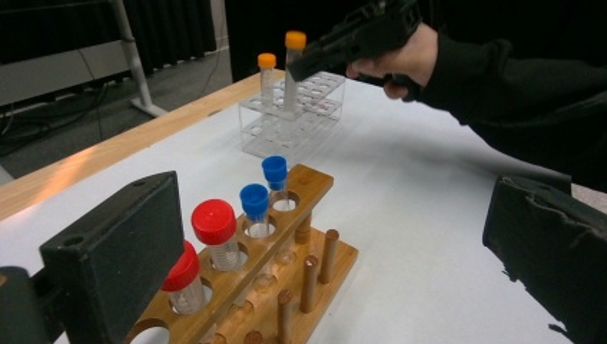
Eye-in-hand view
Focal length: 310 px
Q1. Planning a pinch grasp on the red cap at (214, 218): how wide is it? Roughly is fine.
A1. 2 cm

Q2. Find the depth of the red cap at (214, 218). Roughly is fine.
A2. 15 cm

